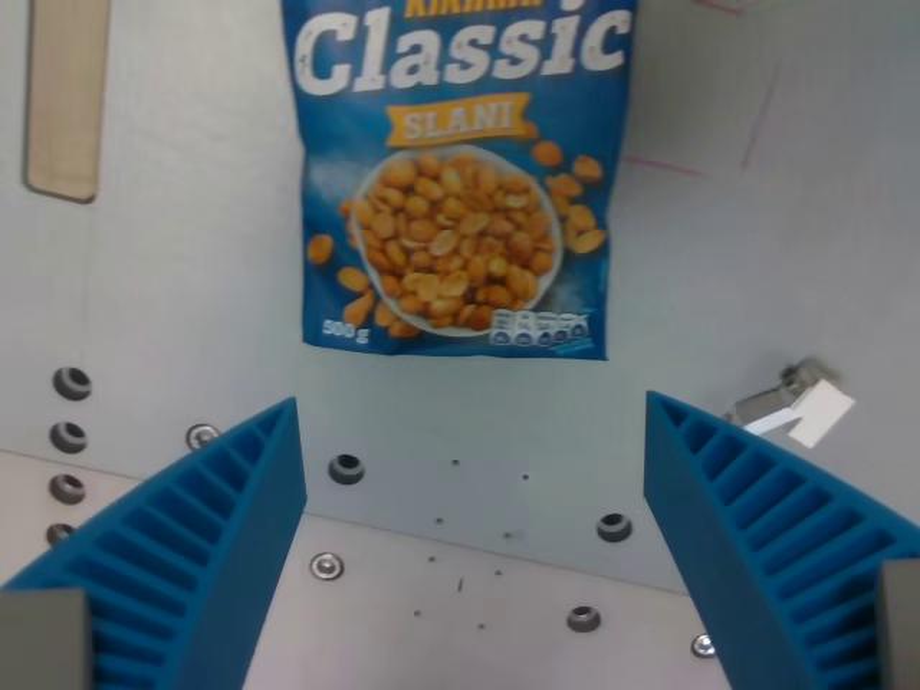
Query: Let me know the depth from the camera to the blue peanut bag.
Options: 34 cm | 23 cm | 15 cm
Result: 34 cm
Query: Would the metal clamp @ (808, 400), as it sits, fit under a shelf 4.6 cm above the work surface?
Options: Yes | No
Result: Yes
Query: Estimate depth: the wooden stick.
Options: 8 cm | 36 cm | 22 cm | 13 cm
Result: 36 cm
